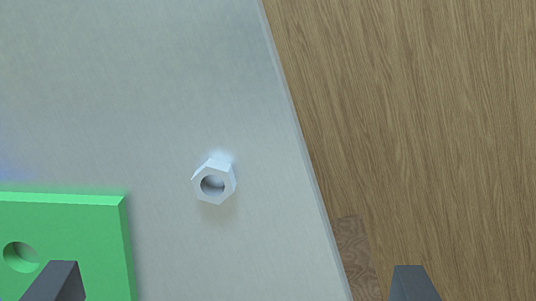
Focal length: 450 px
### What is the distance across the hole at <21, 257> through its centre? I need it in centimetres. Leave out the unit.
2.8

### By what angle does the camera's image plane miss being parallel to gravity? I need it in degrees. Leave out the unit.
67

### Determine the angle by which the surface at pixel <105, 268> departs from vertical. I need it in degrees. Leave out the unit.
90

